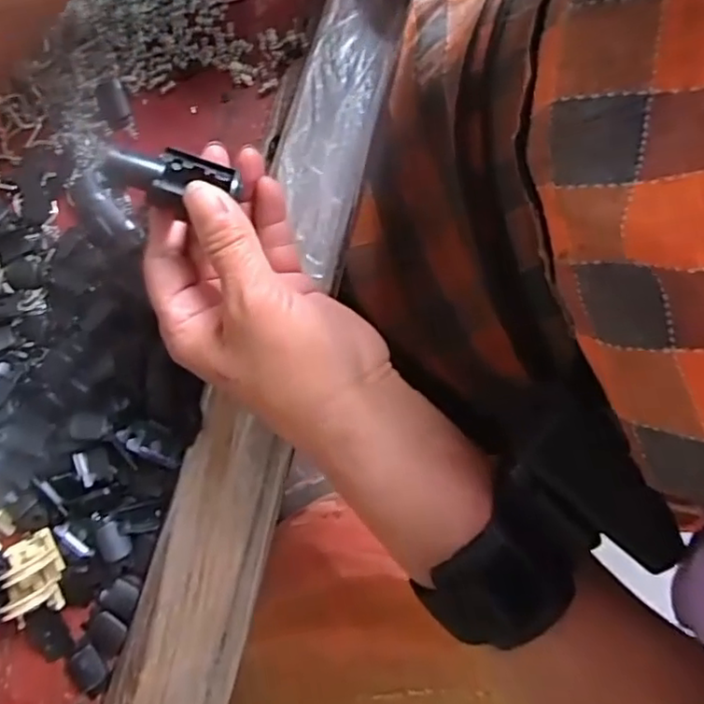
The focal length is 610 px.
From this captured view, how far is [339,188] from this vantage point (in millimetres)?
280

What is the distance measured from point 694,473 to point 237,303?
137mm

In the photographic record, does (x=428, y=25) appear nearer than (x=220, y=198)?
No

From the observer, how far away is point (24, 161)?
0.27 meters

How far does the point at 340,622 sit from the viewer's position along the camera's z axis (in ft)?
1.57

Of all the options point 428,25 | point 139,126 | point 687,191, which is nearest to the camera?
point 687,191

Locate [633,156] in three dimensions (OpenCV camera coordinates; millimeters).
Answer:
(72, -54, 176)

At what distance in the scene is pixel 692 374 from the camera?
0.18 meters

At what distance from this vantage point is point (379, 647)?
16.18 inches

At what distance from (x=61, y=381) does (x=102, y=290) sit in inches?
1.75

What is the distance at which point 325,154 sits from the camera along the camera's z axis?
0.918 feet

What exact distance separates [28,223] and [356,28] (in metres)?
0.18

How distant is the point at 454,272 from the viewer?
12.80 inches

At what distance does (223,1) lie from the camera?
290 millimetres

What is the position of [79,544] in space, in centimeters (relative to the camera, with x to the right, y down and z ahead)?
(-12.3, 8.5, 26.3)

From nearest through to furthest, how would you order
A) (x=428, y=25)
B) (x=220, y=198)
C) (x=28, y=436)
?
(x=220, y=198), (x=28, y=436), (x=428, y=25)

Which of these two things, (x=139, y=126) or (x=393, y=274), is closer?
(x=139, y=126)

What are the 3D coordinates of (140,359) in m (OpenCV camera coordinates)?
(-0.097, 0.003, 0.264)

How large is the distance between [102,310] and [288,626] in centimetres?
32.8

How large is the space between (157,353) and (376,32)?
185 mm

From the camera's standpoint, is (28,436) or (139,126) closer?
(28,436)

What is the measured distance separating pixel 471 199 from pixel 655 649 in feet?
0.61

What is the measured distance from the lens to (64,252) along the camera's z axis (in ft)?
0.86
